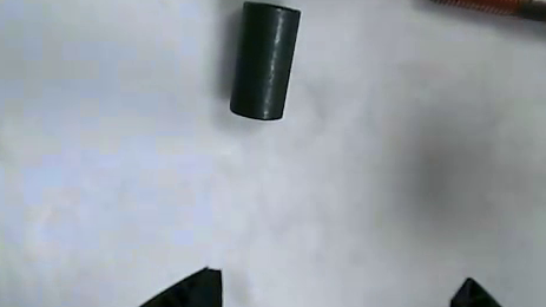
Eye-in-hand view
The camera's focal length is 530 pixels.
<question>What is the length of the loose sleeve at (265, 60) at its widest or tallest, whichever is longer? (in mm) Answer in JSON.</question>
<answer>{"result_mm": 34}</answer>
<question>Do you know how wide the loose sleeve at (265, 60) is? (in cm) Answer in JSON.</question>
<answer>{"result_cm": 1.7}</answer>
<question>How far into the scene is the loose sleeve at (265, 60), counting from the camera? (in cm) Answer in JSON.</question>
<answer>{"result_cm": 16.3}</answer>
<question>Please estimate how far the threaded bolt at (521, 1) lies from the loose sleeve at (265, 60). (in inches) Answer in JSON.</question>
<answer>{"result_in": 3.1}</answer>
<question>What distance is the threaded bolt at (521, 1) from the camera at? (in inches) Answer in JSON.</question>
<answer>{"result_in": 6.4}</answer>
